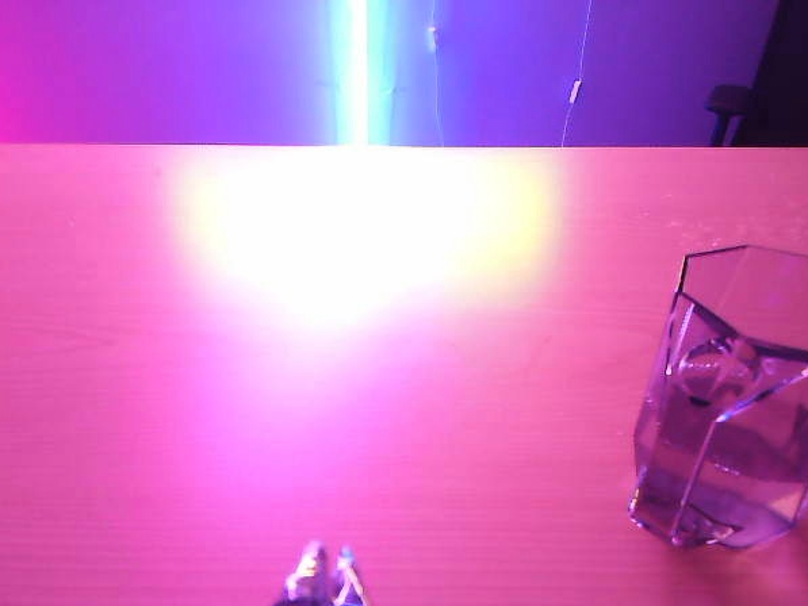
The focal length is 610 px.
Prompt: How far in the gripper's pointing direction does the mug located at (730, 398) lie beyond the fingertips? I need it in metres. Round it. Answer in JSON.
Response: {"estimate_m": 0.09}

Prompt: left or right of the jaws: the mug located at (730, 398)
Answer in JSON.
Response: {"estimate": "right"}

